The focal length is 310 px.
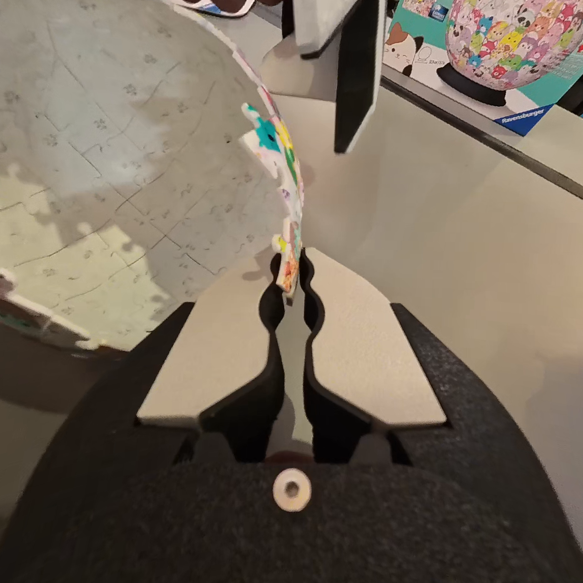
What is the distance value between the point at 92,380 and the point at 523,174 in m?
0.39

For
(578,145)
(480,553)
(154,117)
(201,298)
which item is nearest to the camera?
(480,553)

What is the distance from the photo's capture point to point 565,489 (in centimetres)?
16.8

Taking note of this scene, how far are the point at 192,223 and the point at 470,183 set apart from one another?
0.840 ft

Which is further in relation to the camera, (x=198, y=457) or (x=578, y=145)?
(x=578, y=145)

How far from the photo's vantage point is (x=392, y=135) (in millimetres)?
292

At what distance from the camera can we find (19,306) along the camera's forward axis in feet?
0.26

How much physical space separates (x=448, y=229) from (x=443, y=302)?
0.234 feet

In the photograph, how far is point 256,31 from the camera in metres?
0.34

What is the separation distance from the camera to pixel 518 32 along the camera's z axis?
0.907ft

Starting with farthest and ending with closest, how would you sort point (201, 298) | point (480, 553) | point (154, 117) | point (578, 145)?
point (578, 145) > point (154, 117) > point (201, 298) > point (480, 553)

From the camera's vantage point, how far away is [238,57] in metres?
0.10

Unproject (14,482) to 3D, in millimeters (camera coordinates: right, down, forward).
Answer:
(-113, 77, 132)

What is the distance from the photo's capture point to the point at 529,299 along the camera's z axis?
8.87 inches

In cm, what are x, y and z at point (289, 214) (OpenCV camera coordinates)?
(-0.1, -2.6, 10.0)

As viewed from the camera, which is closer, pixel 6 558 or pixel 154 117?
pixel 6 558

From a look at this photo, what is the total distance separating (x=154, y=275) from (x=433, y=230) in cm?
20.5

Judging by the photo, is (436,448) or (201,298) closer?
(436,448)

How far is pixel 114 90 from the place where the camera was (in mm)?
121

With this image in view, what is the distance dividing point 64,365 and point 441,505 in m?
0.17

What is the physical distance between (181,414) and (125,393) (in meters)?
0.01

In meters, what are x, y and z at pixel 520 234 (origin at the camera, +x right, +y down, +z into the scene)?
(0.194, -0.050, 0.257)

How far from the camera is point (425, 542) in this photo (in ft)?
0.15
